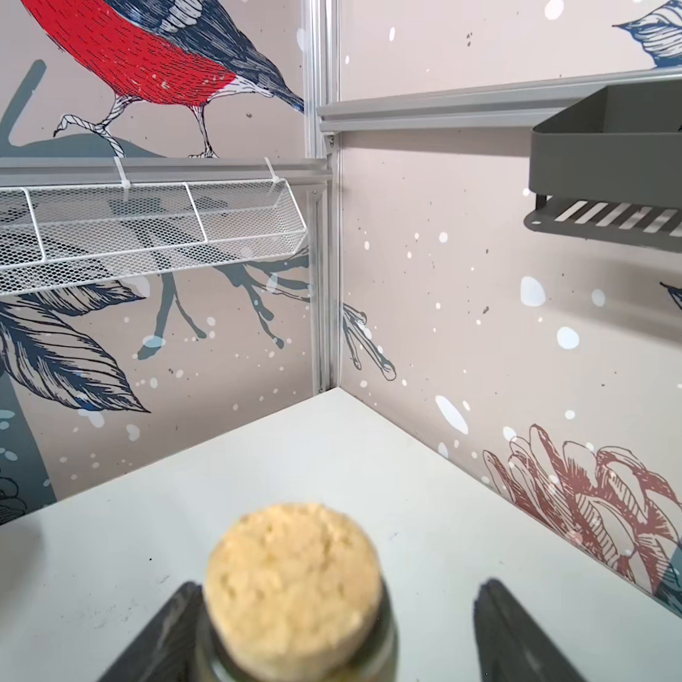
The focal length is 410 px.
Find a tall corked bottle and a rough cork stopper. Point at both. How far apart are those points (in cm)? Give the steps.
Tall corked bottle: pixel (326, 659), depth ≈ 4.7 cm
Rough cork stopper: pixel (293, 577), depth ≈ 5.3 cm
Offset across the image ≈ 0.8 cm
Depth offset = 5.3 - 4.7 = 0.6 cm
Total distance = sqrt(offset across the image^2 + depth offset^2) = sqrt(0.8^2 + 0.6^2) = 1.0 cm
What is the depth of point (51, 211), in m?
0.433
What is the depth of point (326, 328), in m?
0.756
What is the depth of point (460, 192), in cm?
50.8
